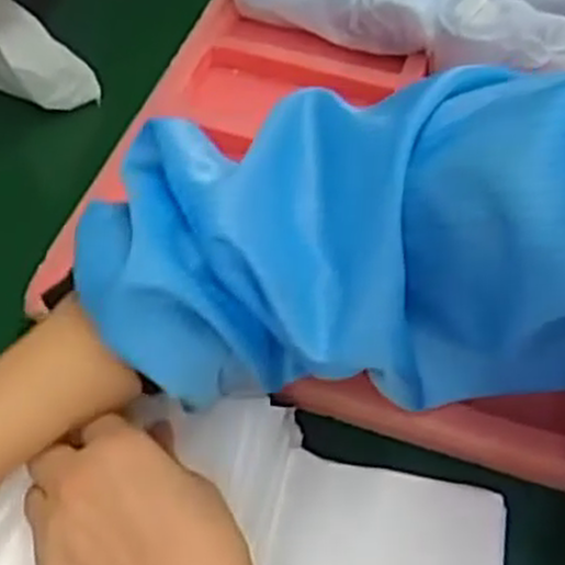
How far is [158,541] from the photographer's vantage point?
358 millimetres

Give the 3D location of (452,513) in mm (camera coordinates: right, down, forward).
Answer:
(88, 120, 464)

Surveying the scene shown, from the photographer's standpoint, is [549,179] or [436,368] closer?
[549,179]

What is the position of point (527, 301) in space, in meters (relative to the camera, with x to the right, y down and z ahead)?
(0.095, 0.007, 0.344)

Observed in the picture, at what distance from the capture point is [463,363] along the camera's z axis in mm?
435

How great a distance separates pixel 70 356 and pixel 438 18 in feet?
1.193

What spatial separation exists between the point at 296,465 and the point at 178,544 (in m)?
0.119

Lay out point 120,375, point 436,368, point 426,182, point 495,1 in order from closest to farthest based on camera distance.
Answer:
point 426,182
point 120,375
point 436,368
point 495,1

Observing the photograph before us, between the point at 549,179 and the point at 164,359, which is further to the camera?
the point at 164,359

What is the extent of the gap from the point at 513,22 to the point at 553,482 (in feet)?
1.037

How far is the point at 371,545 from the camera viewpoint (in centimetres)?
46.1

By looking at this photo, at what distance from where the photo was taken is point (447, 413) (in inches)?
18.28

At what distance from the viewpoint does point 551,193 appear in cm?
32.2

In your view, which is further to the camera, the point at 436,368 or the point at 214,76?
the point at 214,76

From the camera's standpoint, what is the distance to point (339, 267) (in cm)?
36.4

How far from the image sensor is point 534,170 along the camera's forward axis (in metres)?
0.329

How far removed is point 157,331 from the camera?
37.7 cm

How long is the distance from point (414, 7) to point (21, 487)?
40.7cm

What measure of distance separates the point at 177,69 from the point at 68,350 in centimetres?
30.9

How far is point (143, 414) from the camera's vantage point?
448 millimetres

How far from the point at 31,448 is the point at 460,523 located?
221 millimetres

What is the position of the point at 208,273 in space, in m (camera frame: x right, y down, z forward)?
(-0.032, -0.004, 0.385)

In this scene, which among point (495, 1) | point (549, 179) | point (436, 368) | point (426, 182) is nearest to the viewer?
point (549, 179)
